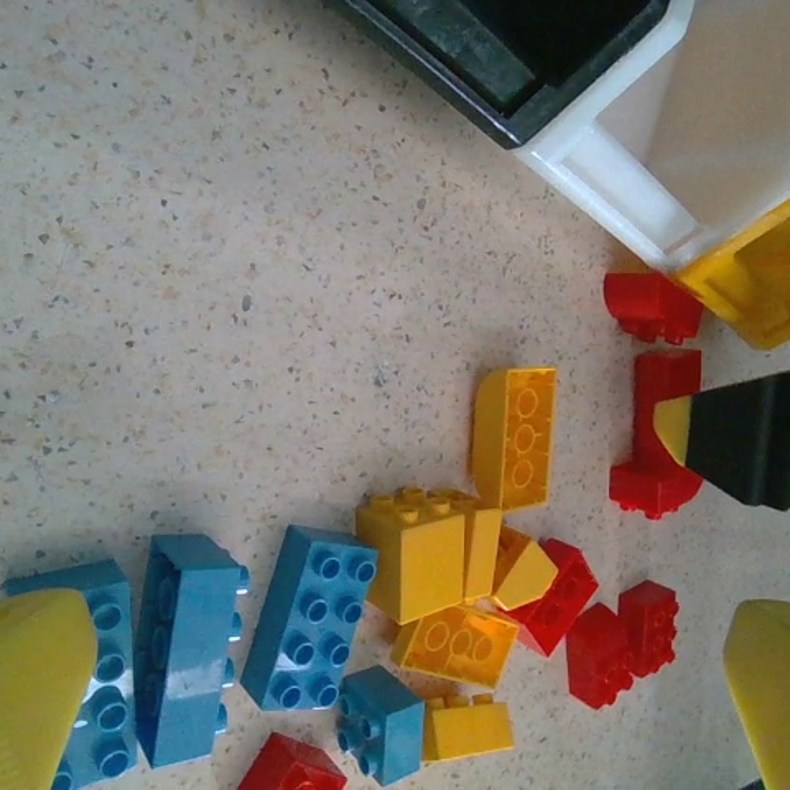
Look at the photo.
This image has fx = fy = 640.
In the gripper's own coordinates, how far up or down is the blue lego @ (382, 715) from its approach axis?
(1) down by 0.15 m
(2) up by 0.15 m
(1)

Lateral offset direction of the blue brick @ (326, 568) relative to the TCP: left or right?
(1) left
(2) right
(1)

Lateral shift needed to align the end effector with the blue lego @ (382, 715)? Round it.
Left by 0.01 m.

if the hand moves 0.09 m straight ahead, does it still fall short of the blue brick @ (326, 568)
(1) Yes
(2) No
(1)

